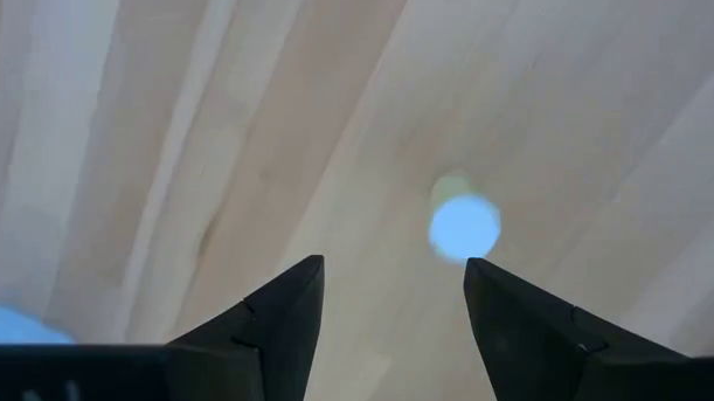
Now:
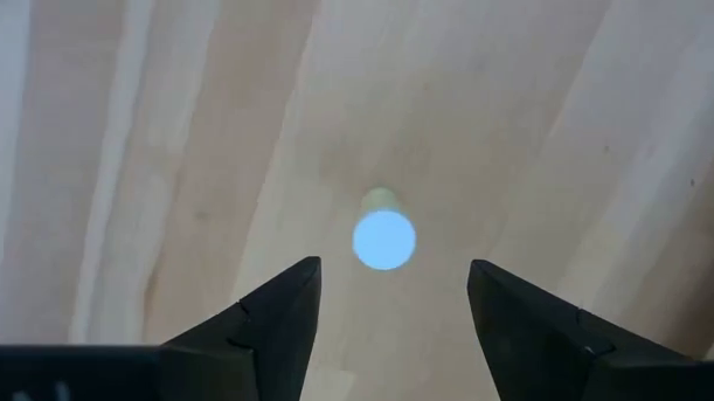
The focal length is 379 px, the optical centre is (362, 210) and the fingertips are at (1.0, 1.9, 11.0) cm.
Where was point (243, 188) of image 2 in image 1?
[313, 155]
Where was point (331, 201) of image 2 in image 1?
[401, 181]
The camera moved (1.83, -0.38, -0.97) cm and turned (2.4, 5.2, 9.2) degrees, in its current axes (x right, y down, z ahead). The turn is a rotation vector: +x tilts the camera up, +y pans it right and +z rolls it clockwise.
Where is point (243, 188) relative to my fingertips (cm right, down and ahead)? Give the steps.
In image 1: (313, 155)
Lens distortion: small
With the camera's turn undone = (313, 155) rotated by (-2.4, -5.2, -9.2) degrees = (271, 182)
Shift in x = 271 - 243 = 28 px
Pixels from centre = 271 - 362 = -91 px
Depth = (focal length * move right - pixels from centre * move ahead) / shift = (379 * 1.83 - (-91) * (-0.97)) / 28 = (693.57 - 88.27) / 28 = 605.3 / 28 = 21.6 cm
Right of the camera = (x - centre x) * depth / focal length = (243 - 362) * 21.6 / 379 = -6.8 cm
Down from the camera = (y - centre y) * depth / focal length = (188 - 210) * 21.6 / 379 = -1.3 cm
Offset = (right, down, depth) - fingertips = (-6.8, -1.3, 21.6) - (1.0, 1.9, 11.0) = (-7.8, -3.2, 10.6) cm
Between the fingers? no
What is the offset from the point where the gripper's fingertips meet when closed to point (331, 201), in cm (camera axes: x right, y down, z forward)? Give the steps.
In image 1: (401, 181)
Lens distortion: small
With the camera's turn undone = (401, 181) rotated by (-2.4, -5.2, -9.2) degrees = (363, 194)
Shift in x = 363 - 331 = 32 px
Pixels from centre = 363 - 362 = 1 px
Depth = (focal length * move right - pixels from centre * move ahead) / shift = (379 * 1.83 - 1 * (-0.97)) / 32 = (693.57 - (-0.97)) / 32 = 694.54 / 32 = 21.7 cm
Right of the camera = (x - centre x) * depth / focal length = (331 - 362) * 21.7 / 379 = -1.8 cm
Down from the camera = (y - centre y) * depth / focal length = (201 - 210) * 21.7 / 379 = -0.5 cm
Offset = (right, down, depth) - fingertips = (-1.8, -0.5, 21.7) - (1.0, 1.9, 11.0) = (-2.8, -2.4, 10.7) cm
Between the fingers? no
